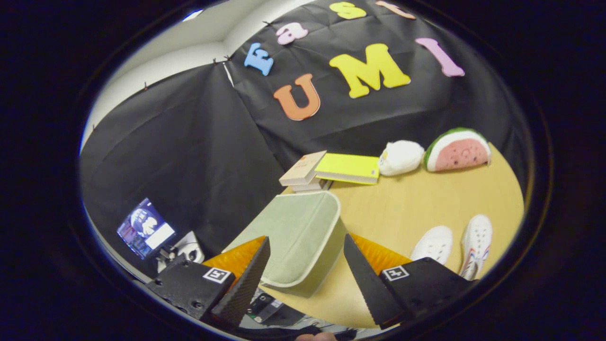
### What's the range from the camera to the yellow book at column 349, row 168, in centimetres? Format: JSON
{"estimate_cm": 57.5}

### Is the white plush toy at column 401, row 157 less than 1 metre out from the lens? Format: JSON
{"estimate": true}

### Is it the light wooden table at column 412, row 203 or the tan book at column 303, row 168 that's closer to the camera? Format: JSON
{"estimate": "light wooden table"}

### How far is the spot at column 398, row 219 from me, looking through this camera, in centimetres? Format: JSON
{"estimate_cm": 34.3}

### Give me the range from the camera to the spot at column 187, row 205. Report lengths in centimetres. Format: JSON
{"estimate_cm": 77.8}

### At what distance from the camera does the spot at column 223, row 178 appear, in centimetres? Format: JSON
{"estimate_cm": 94.9}

